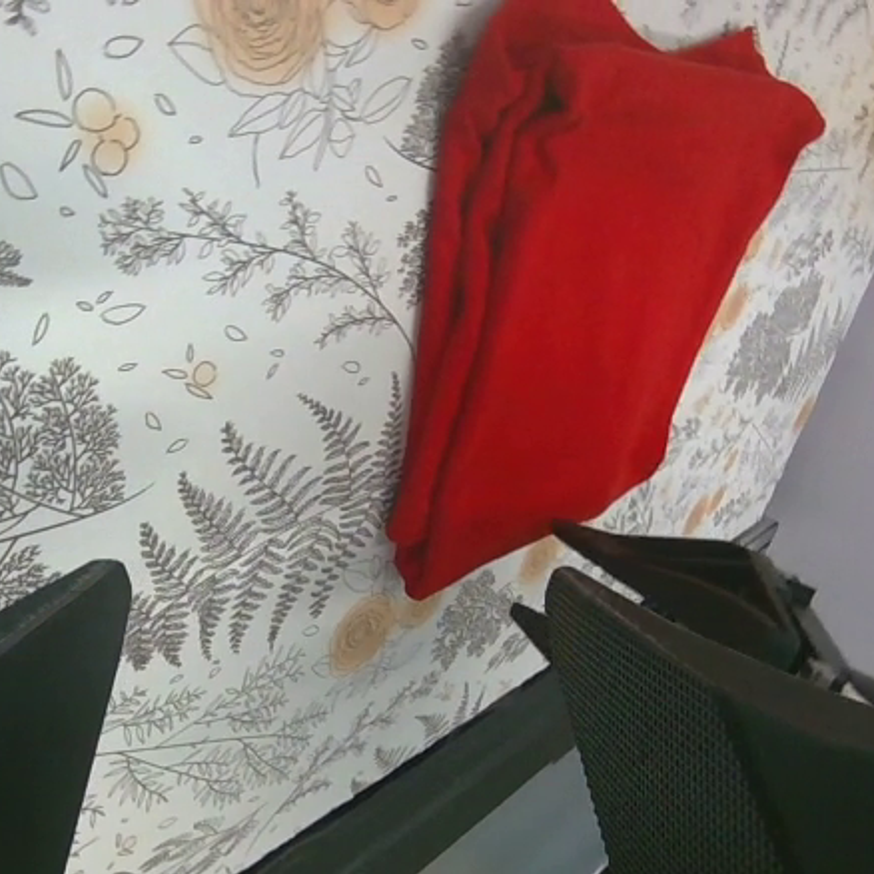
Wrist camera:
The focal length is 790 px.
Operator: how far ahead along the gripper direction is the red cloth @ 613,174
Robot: 17.0 centimeters or so.
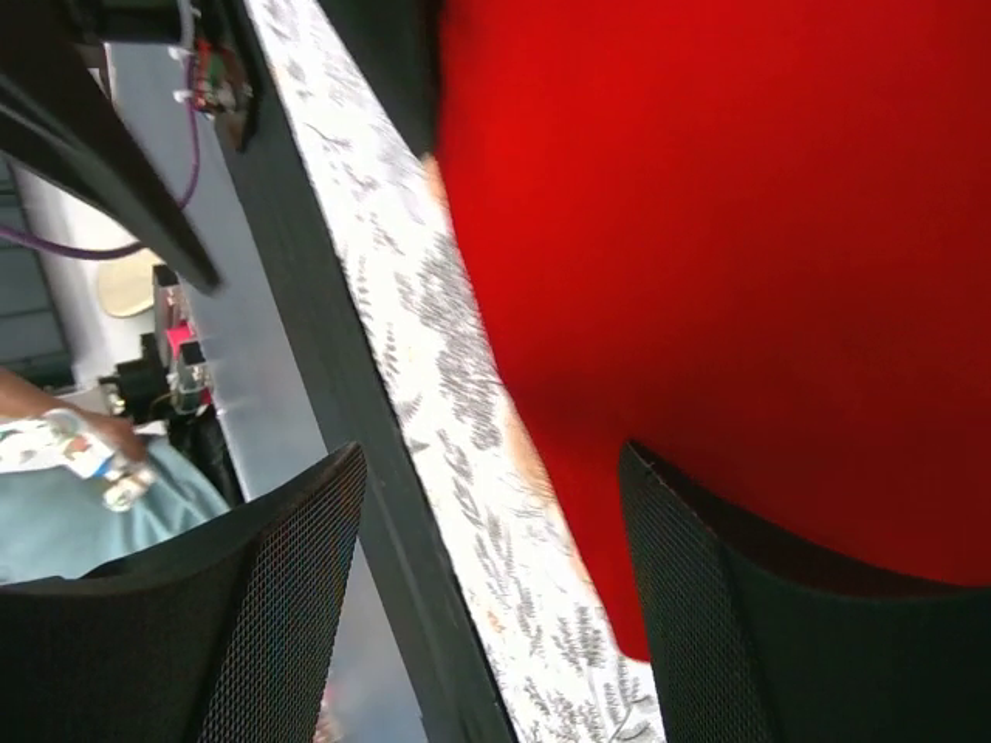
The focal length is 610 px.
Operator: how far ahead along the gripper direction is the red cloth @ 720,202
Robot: 2.9 centimeters or so.
